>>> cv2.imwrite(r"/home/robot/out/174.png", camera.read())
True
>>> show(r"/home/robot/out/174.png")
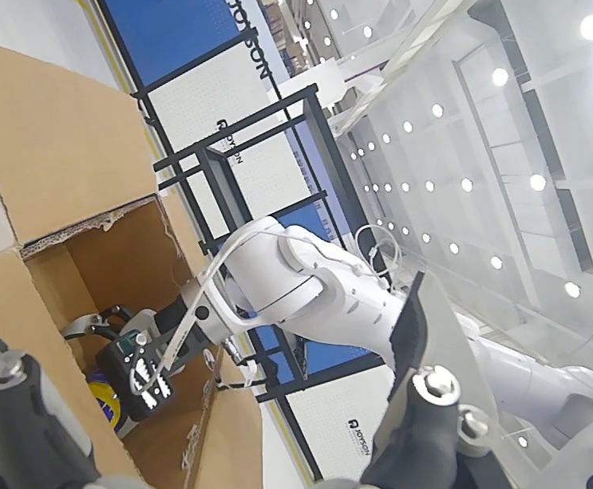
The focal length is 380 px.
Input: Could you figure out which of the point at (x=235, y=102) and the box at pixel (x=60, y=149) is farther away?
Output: The point at (x=235, y=102).
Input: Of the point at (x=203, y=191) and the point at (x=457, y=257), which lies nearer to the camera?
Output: The point at (x=203, y=191).
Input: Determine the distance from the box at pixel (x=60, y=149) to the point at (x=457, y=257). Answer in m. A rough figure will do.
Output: Approximately 7.1 m.
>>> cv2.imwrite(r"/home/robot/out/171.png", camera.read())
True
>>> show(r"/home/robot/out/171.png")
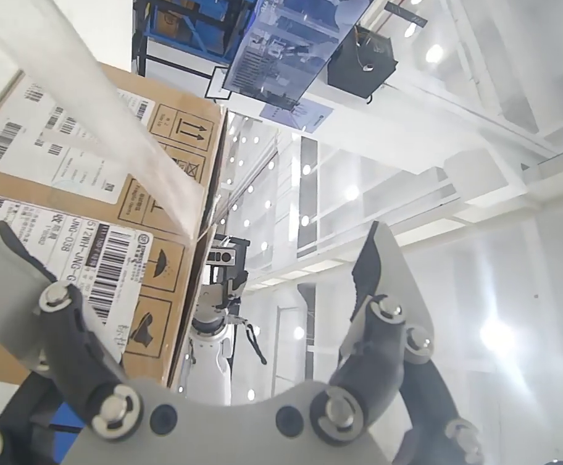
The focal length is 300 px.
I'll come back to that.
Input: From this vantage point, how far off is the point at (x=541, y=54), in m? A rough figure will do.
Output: Approximately 3.5 m.
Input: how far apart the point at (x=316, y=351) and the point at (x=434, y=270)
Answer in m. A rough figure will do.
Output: Approximately 2.3 m.
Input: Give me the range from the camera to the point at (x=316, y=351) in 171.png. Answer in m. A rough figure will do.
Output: Approximately 5.3 m.
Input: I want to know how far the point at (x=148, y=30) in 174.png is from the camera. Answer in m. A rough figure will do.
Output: Approximately 3.1 m.
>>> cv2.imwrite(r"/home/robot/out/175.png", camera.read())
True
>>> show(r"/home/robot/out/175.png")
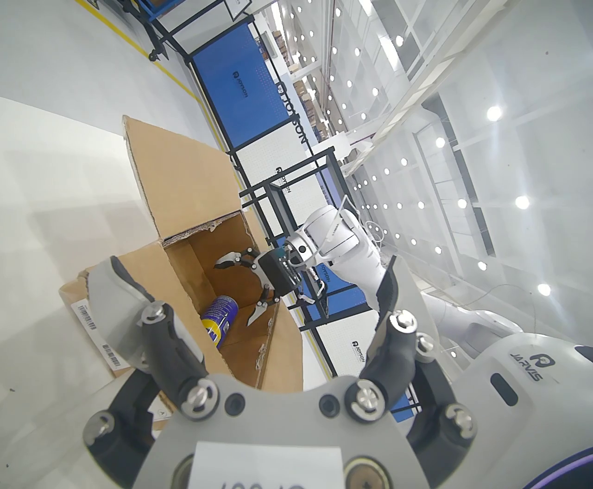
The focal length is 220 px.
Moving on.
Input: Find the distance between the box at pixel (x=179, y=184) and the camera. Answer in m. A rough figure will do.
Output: Approximately 0.3 m.
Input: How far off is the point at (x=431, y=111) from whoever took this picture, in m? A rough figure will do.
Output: Approximately 4.2 m.
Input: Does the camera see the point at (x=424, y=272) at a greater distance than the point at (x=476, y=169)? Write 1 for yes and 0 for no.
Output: 1
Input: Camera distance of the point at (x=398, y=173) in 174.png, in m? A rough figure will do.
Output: Approximately 6.8 m.
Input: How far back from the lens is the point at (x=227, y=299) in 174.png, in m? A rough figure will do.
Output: Approximately 0.4 m.
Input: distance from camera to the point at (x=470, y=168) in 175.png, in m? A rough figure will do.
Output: Approximately 4.0 m.
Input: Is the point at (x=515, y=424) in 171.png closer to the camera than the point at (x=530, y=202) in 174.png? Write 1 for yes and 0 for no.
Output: 1
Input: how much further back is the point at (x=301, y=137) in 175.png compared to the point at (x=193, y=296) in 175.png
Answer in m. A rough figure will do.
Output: Approximately 2.6 m.
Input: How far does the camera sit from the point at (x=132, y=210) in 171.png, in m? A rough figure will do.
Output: Approximately 0.2 m.
